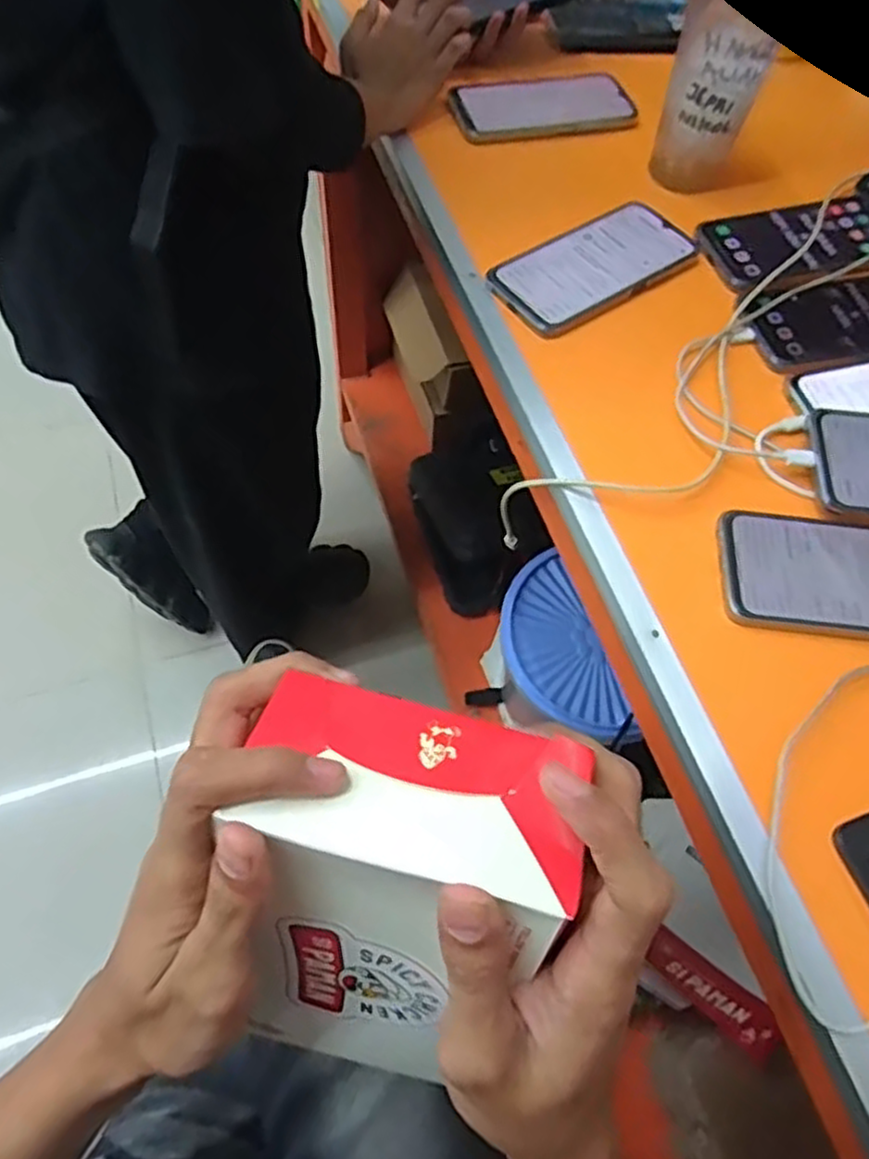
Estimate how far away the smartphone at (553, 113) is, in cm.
70.6
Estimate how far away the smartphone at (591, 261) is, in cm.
59.0
